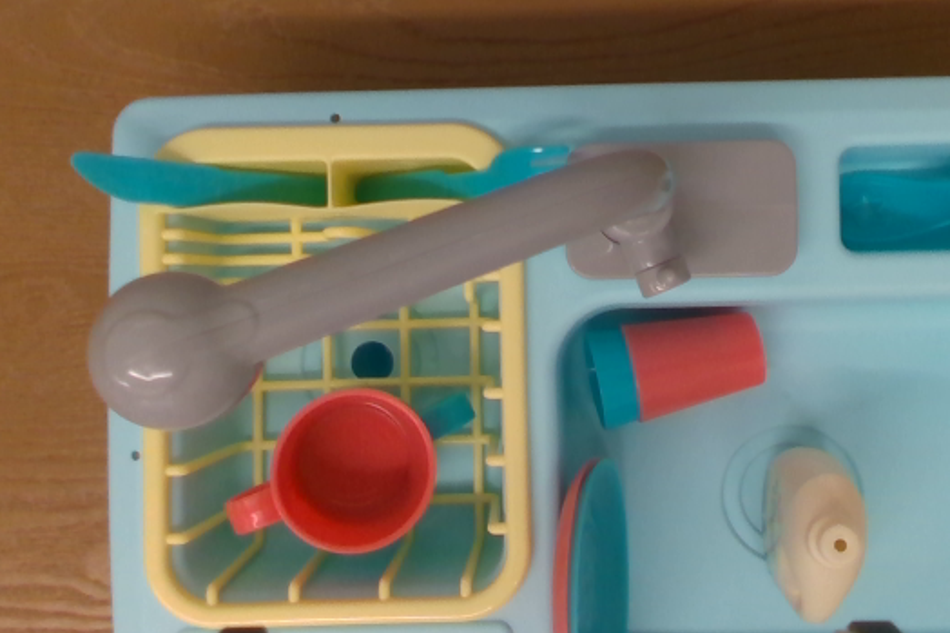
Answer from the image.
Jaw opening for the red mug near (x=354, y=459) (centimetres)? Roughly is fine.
6 centimetres

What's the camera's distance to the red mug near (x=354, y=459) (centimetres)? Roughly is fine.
44 centimetres

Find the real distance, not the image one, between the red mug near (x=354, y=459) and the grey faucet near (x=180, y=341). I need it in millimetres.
226 millimetres

